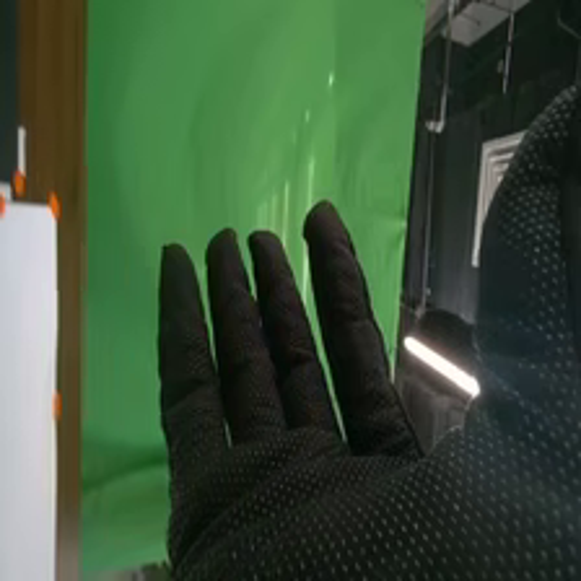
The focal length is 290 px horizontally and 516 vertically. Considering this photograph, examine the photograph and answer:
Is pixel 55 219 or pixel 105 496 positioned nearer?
pixel 55 219

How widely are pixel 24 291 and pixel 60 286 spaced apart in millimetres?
75

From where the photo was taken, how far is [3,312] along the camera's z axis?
0.944 feet

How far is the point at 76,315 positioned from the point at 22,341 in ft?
0.397

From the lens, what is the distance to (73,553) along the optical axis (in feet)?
1.534

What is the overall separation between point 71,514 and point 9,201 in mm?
302

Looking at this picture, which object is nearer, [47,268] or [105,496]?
[47,268]

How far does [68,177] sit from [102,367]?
883mm

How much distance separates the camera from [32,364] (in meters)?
0.336

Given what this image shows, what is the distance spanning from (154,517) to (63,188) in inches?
42.76

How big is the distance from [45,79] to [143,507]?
114.0 cm

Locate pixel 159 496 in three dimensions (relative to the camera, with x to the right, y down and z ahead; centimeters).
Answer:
(-56.6, 49.6, 123.3)

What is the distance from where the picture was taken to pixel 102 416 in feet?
3.717

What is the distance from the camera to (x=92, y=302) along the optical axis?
1.093 meters

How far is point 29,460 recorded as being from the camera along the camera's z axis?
1.118 feet

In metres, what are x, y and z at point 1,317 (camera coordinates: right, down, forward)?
(-0.286, 0.016, 0.285)

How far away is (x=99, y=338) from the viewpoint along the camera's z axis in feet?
3.648

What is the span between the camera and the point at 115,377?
3.747 feet

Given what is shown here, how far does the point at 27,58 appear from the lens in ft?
1.003

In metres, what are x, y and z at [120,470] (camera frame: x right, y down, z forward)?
(-0.694, 0.413, 1.169)
